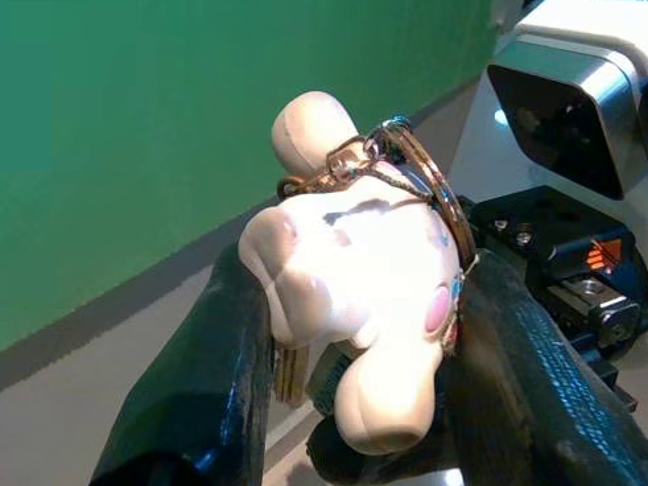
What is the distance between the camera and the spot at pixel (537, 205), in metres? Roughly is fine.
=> ~0.15 metres
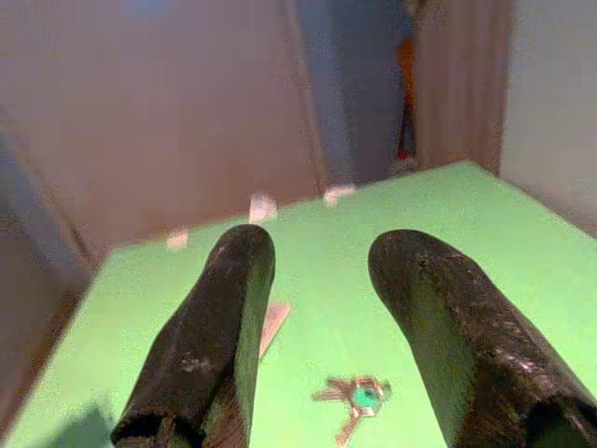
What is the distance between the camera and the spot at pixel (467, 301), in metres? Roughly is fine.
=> ~0.06 metres
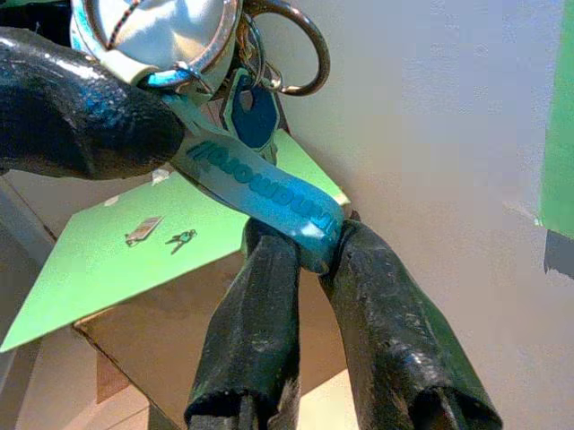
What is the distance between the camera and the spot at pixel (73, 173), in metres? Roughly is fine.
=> ~0.07 metres
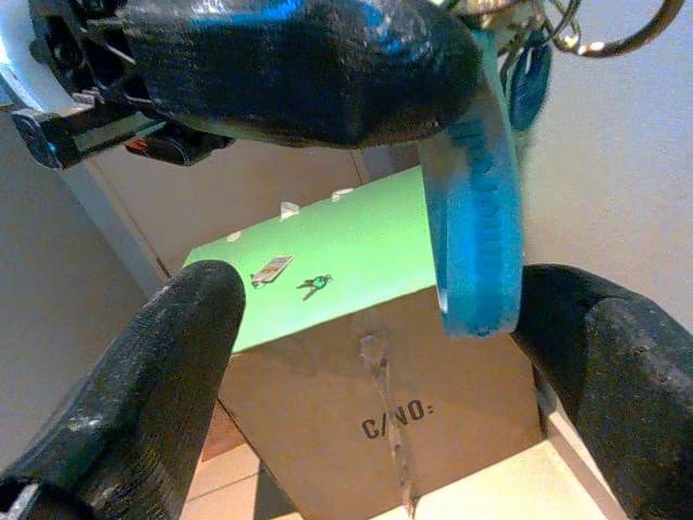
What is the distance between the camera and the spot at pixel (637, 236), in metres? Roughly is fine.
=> ~0.40 metres
